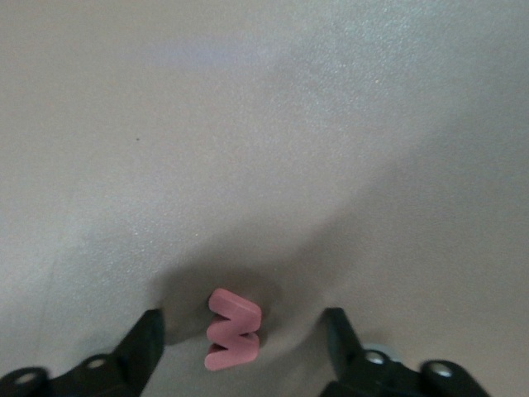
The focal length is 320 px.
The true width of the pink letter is 2.4 cm.
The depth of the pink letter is 14.4 cm.
